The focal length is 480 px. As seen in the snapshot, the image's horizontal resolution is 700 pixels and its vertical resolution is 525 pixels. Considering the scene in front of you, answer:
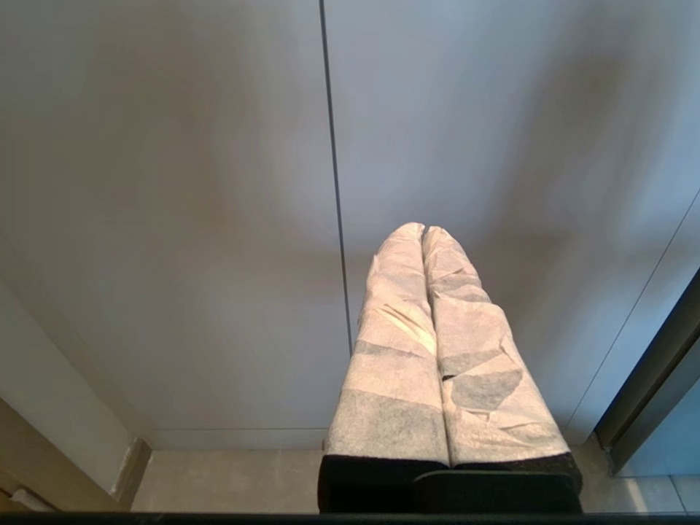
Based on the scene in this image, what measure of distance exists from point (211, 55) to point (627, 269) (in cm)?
64.4

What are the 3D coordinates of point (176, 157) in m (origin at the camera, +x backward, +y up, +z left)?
(-0.594, 0.127, 0.208)

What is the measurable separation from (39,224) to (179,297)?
21.2cm

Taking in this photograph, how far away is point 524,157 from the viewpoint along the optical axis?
577mm

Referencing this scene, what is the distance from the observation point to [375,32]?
48.1 centimetres

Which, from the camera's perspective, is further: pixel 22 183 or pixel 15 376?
pixel 15 376

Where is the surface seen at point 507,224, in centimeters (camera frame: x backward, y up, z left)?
(-65.6, 5.3, -21.8)

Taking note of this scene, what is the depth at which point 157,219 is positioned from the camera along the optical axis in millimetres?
664

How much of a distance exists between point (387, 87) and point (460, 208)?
197 mm

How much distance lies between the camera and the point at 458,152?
0.577 meters

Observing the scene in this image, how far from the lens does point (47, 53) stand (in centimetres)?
50.7

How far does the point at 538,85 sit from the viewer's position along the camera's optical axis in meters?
0.511

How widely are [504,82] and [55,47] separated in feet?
1.521

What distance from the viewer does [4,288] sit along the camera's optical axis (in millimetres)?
766

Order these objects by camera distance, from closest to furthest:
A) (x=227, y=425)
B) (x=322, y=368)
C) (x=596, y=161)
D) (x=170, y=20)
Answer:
(x=170, y=20) → (x=596, y=161) → (x=322, y=368) → (x=227, y=425)

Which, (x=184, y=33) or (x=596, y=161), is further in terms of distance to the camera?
(x=596, y=161)

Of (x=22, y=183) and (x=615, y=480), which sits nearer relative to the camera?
(x=22, y=183)

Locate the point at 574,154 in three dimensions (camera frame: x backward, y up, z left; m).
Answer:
(-0.571, 0.133, -0.273)

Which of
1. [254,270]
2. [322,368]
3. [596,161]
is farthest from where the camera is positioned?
[322,368]

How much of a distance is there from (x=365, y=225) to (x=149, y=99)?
299 mm

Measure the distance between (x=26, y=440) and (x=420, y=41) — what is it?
882mm

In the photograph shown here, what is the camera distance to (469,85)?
0.515 meters

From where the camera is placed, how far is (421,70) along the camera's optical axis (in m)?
0.506
